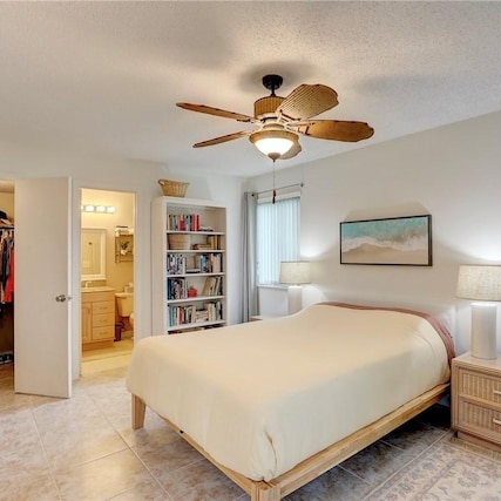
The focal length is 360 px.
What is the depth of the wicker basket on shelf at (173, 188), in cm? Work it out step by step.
Edge pixels: (157, 182), (188, 186)
Actual size ~ 36.7 cm
Size in the image = sqrt((188 - 157)**2 + (186 - 182)**2) = 31 px
Distance from the camera = focal length * actual size / size in the image = 360 * 36.7 / 31 = 426.2 cm
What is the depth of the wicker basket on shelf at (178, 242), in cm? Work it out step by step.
Edge pixels: (167, 242), (189, 242)
Actual size ~ 27.5 cm
Size in the image = 189 - 167 = 22 px
Distance from the camera = focal length * actual size / size in the image = 360 * 27.5 / 22 = 450.0 cm
